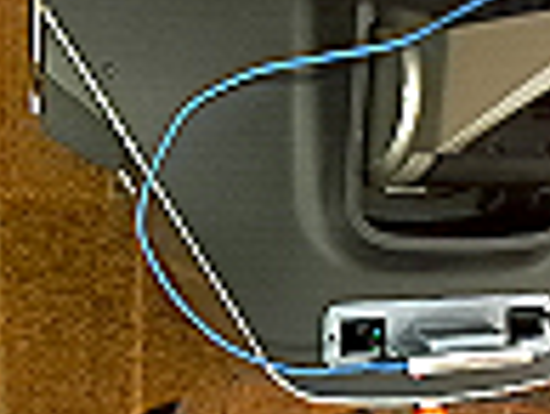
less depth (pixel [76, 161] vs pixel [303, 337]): pixel [303, 337]
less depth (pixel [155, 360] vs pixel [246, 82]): pixel [246, 82]
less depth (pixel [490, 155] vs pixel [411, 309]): pixel [490, 155]
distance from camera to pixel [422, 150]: 13.1 inches
